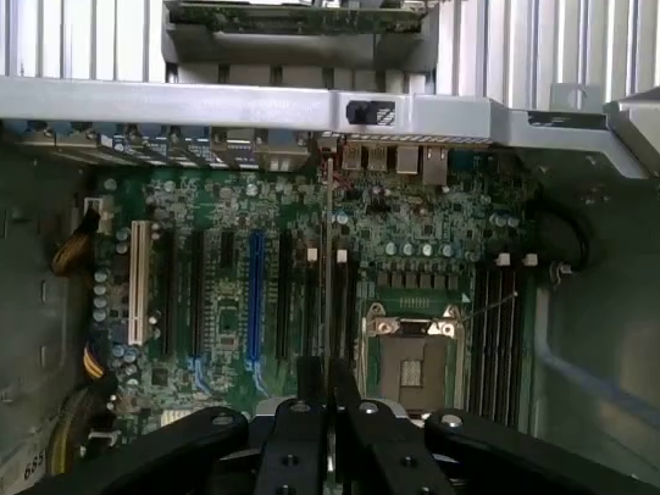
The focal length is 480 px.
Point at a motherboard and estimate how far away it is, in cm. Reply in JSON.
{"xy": [234, 273], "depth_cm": 34.7}
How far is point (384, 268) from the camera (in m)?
0.35
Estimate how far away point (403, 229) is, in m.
0.35
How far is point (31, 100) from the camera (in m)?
0.19
